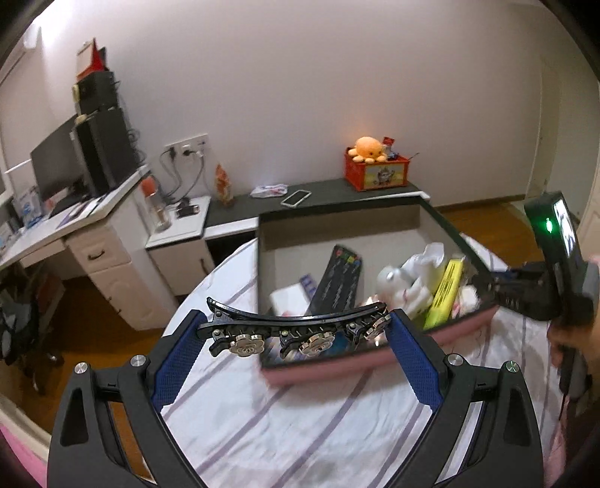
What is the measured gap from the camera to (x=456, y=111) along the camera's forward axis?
1.15 meters

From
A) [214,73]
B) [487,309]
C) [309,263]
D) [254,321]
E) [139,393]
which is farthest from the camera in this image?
[214,73]

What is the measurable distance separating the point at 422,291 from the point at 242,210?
1.02m

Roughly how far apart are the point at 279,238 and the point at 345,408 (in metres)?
0.26

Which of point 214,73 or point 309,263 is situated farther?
point 214,73

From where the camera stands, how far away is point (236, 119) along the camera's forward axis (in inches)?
40.46

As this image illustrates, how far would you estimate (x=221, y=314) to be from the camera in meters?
0.10

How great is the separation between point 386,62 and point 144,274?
5.510 feet

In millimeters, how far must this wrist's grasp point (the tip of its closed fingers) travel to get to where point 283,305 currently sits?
123

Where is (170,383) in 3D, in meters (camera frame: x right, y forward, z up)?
(-0.047, 0.067, -0.051)

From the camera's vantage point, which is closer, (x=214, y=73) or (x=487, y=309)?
(x=487, y=309)

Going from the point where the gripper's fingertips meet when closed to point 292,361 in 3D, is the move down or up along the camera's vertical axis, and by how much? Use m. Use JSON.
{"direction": "down", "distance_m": 0.058}

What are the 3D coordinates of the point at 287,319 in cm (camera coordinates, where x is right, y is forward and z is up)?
(-0.3, 9.9, -3.2)

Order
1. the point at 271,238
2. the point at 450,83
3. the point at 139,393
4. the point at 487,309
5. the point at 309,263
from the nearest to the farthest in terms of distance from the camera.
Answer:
the point at 139,393 < the point at 487,309 < the point at 309,263 < the point at 271,238 < the point at 450,83

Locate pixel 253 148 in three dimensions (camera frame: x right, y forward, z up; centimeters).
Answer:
(-21.6, 114.3, 52.3)

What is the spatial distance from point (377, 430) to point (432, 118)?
1.69 metres

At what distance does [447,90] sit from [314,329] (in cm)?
179.6

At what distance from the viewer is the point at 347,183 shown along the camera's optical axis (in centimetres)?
127.4

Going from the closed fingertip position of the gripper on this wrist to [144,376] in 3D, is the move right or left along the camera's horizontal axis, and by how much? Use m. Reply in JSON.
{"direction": "left", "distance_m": 0.052}

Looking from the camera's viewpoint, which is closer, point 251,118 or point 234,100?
point 234,100

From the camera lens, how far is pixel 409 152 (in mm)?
1311

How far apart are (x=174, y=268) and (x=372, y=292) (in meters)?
1.02

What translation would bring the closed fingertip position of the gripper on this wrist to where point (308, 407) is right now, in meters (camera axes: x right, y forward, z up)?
(0.013, 0.048, -0.115)

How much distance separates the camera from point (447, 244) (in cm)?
29.1

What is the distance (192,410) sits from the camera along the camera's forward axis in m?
0.17

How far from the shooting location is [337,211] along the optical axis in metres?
0.36

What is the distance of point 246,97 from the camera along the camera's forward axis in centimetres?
96.7
